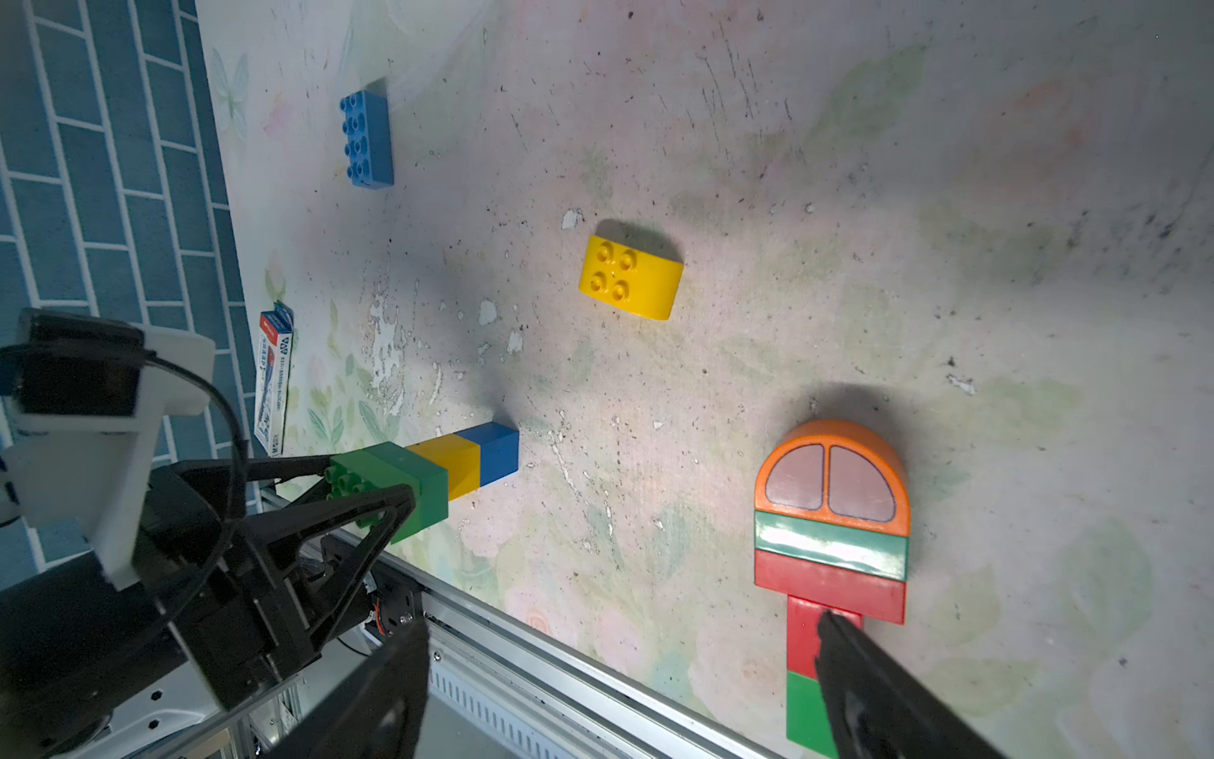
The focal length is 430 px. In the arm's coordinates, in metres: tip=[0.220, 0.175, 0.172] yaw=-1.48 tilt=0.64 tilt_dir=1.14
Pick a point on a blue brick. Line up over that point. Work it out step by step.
Blue brick: pixel (496, 451)
Spot straight below the gripper: (763, 470)
Gap right in the image: about -0.190 m
Gap up in the image: about -0.025 m (as if seen from straight overhead; perspective puts the point's pixel above the landing spot)
Image right, in the arm's axes = (cos(yaw), sin(yaw)) = (cos(-1.48), sin(-1.48)) = (0.091, -0.996)
Image up, in the arm's axes = (-sin(yaw), cos(yaw)) = (0.996, 0.091)
Move = gap right * image right + gap up * image up = -0.190 * (0.091, -0.996) + (-0.025) * (0.996, 0.091) = (-0.042, 0.187) m
Goal = tip + move = (0.220, 0.175) + (-0.042, 0.187) = (0.178, 0.362) m
Distance to move = sqrt((-0.042)^2 + 0.187^2) = 0.192 m
Lined up already (within 0.02 m)? 0.192 >= 0.02, so no
